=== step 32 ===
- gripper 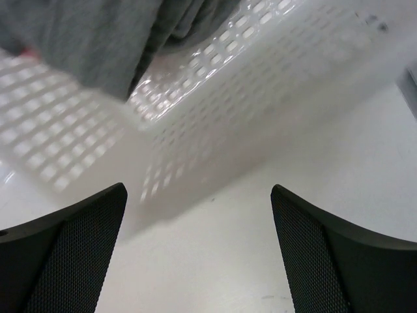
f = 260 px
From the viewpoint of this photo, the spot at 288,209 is 0.12 meters away.
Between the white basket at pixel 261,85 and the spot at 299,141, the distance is 0.06 meters.
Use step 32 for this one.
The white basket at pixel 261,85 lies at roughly 0.22 meters from the camera.
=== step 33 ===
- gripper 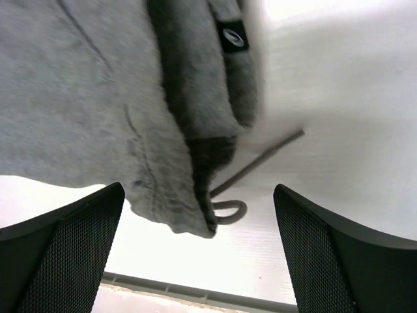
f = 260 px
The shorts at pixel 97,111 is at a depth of 0.20 meters.
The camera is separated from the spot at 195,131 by 0.17 meters.
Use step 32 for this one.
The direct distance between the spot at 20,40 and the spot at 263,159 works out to 0.21 meters.
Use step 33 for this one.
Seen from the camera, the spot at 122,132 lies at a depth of 0.20 meters.
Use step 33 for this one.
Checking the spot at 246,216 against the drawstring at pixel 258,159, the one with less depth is the drawstring at pixel 258,159.
